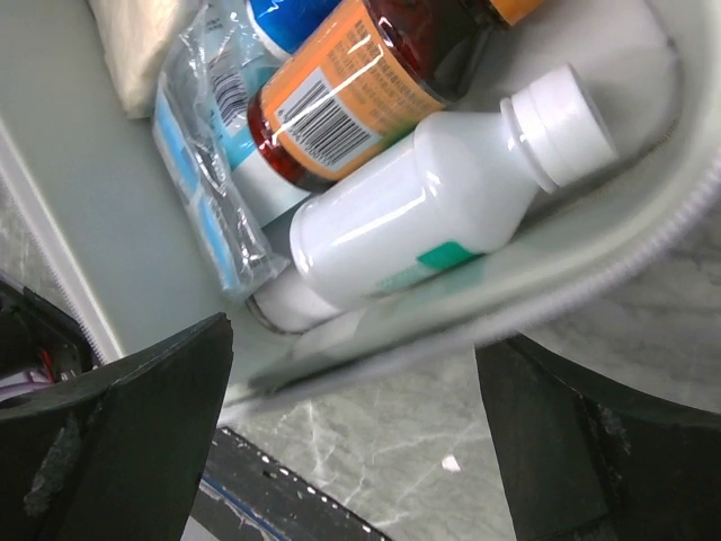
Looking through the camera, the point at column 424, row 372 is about 8.0 inches away.
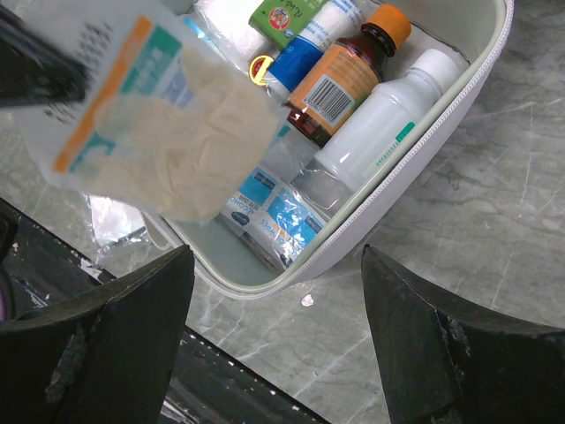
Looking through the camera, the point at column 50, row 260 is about 14.3 inches away.
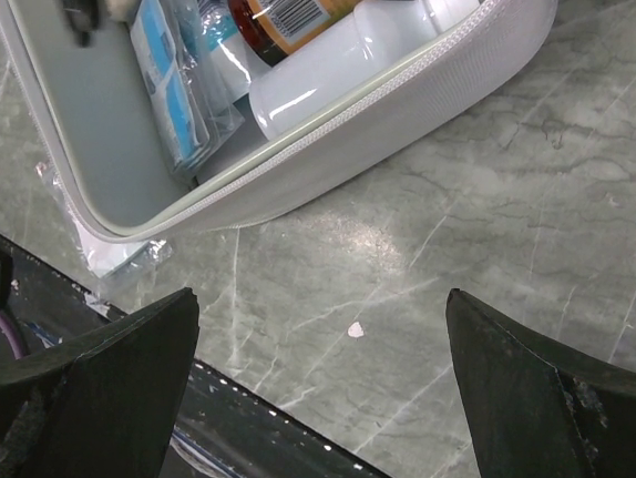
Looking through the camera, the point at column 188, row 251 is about 11.7 inches away.
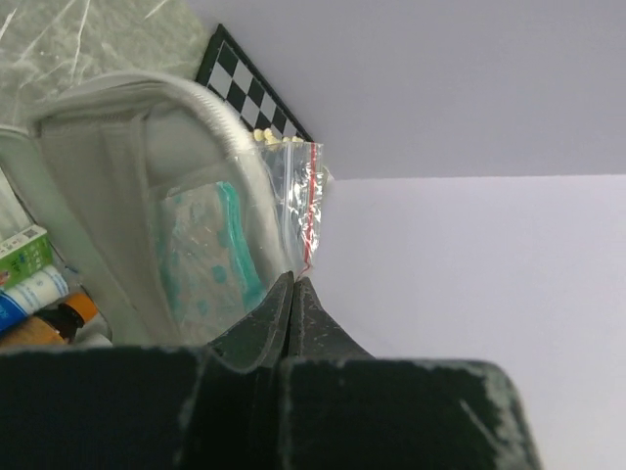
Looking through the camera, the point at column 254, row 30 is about 20.7 inches away.
